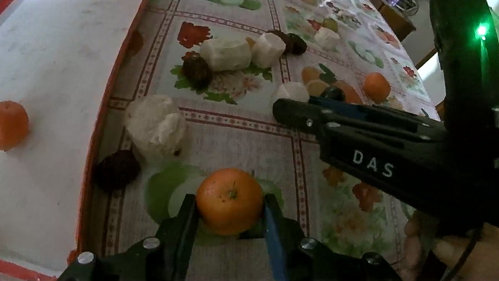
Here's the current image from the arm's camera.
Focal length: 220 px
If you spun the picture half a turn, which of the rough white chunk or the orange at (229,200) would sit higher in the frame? the orange
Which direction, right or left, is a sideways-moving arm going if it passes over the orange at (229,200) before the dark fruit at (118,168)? left
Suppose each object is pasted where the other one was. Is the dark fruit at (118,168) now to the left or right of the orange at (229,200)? right
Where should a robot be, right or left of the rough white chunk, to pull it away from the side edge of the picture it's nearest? right
